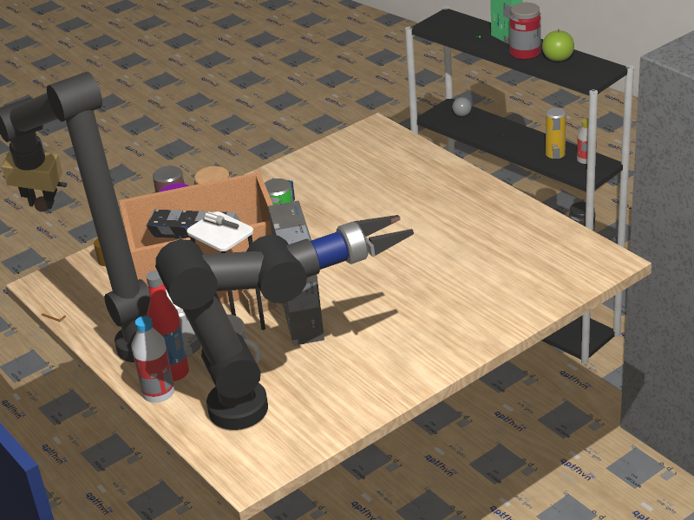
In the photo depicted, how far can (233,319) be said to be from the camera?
2586mm

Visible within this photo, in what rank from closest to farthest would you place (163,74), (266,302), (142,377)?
(142,377)
(266,302)
(163,74)

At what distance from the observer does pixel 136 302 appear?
8.409 ft

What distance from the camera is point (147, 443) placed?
12.195ft

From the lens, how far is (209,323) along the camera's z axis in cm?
231.6

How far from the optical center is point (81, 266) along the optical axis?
9.539ft

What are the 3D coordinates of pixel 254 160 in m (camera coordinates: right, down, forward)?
(-0.336, -0.361, 4.895)

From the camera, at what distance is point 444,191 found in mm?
3034

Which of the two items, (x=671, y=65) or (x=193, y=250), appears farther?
(x=671, y=65)

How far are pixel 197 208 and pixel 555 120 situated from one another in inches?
45.68

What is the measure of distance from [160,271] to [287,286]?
218 millimetres

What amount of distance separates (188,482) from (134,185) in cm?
155.0

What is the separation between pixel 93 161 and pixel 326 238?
0.448m

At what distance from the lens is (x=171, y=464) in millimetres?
3642

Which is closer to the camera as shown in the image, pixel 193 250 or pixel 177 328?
pixel 193 250

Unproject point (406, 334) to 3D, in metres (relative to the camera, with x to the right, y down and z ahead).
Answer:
(0.116, 0.145, 2.632)

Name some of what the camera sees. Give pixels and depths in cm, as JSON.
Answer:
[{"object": "bottle", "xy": [167, 325], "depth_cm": 249.5}]

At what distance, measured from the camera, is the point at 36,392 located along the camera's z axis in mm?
3932
